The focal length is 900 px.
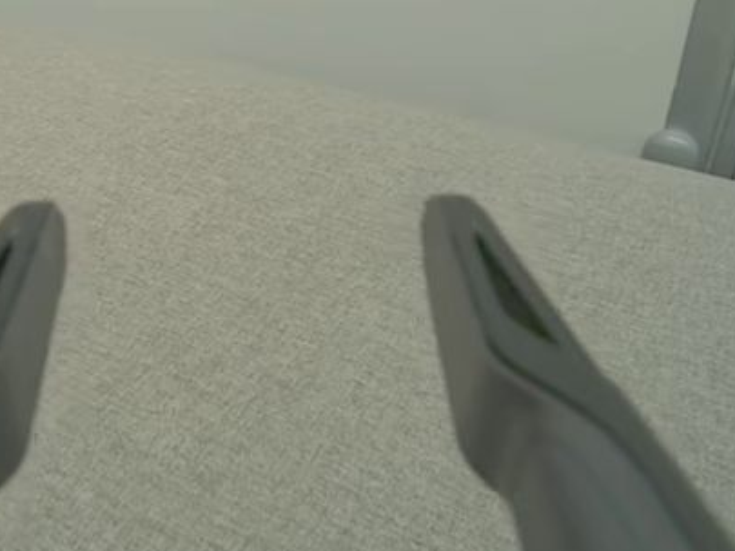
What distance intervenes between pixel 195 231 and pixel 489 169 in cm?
14.1

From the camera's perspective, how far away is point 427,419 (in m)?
0.287

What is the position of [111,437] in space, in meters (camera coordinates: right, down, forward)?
(-0.078, 0.050, 0.273)

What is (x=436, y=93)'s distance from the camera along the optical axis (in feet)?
2.550

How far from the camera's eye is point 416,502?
0.264m

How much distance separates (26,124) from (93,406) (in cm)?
19.8

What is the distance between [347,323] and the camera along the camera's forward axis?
1.041 feet

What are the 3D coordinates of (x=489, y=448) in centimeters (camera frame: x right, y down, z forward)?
(1.1, 1.6, 9.1)

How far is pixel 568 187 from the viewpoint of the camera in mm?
405

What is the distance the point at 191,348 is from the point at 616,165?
22.9cm

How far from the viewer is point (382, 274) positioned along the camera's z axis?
0.340 meters

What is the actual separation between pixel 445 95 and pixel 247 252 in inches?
18.34

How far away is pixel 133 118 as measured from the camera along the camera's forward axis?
432 mm

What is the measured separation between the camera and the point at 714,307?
339 mm

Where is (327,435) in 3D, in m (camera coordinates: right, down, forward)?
(-0.013, 0.048, 0.278)

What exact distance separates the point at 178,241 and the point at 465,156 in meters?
0.148

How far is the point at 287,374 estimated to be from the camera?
0.297 meters
